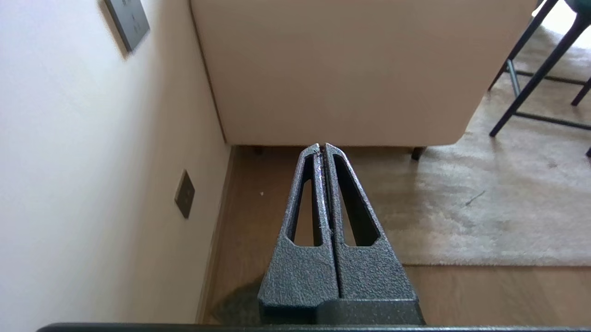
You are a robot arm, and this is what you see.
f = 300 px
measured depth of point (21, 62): 28.3 cm
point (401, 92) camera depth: 90.8 cm
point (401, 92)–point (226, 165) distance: 65.0 cm
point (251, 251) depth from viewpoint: 99.5 cm
